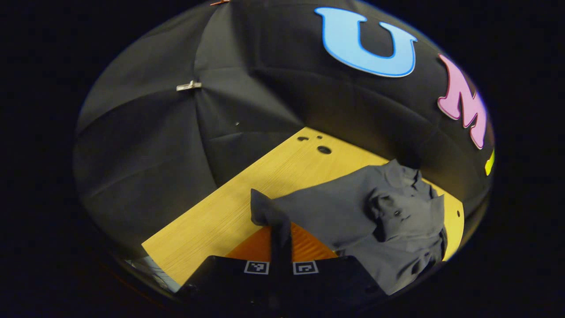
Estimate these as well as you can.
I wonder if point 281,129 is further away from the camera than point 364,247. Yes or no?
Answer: yes
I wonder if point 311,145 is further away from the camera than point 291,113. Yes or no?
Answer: no
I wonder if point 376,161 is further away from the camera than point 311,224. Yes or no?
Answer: yes
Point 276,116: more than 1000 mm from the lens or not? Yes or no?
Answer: no
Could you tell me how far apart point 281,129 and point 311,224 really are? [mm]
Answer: 499 mm
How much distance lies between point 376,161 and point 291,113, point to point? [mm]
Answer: 428 mm
